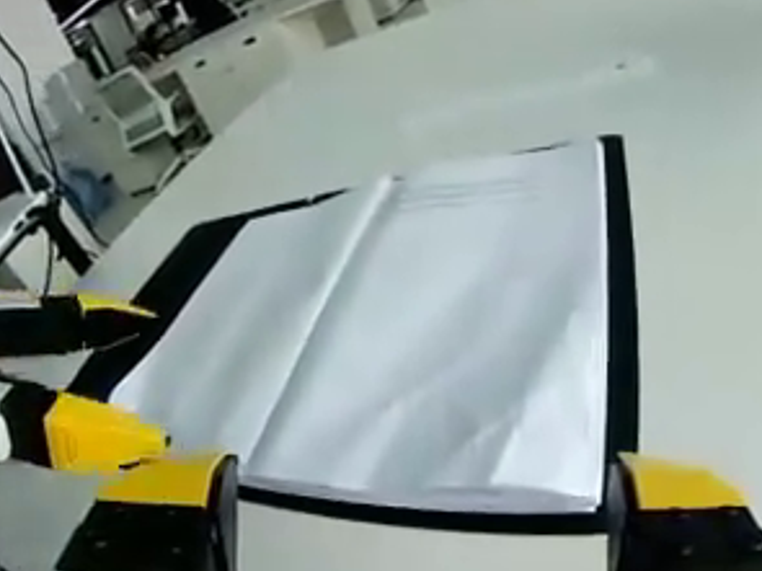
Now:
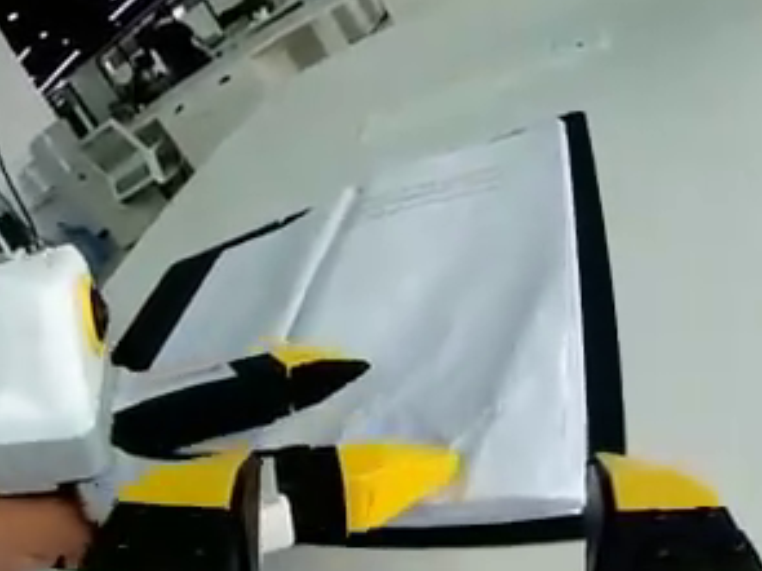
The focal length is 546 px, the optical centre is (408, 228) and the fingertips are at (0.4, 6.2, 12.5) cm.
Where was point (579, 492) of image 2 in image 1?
[597, 489]
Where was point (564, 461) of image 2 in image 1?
[585, 459]
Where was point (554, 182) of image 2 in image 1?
[589, 199]
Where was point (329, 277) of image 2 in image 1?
[364, 263]
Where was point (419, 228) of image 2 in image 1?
[456, 227]
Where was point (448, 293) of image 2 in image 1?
[482, 292]
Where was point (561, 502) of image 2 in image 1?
[579, 499]
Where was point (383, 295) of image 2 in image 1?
[418, 287]
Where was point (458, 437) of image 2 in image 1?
[484, 430]
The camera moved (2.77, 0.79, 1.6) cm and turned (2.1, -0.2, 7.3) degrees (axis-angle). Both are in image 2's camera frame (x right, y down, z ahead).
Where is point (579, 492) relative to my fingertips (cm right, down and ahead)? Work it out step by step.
In image 1: (597, 489)
Lens distortion: too large to triangulate
Depth by eye ≈ 17.0 cm
Right of the camera ≈ 6.0 cm
Down from the camera ≈ 9.3 cm
Offset = (right, down, depth) - fingertips = (6.0, 9.3, 17.0) - (0.4, 6.2, 12.5) = (5.6, 3.1, 4.5) cm
Is that point where the fingertips would close? no
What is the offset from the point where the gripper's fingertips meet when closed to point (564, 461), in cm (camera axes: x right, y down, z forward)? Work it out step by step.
In image 1: (585, 459)
Lens distortion: too large to triangulate
Depth by eye ≈ 18.1 cm
Right of the camera ≈ 5.7 cm
Down from the camera ≈ 8.5 cm
Offset = (right, down, depth) - fingertips = (5.7, 8.5, 18.1) - (0.4, 6.2, 12.5) = (5.3, 2.3, 5.6) cm
Is that point where the fingertips would close? no
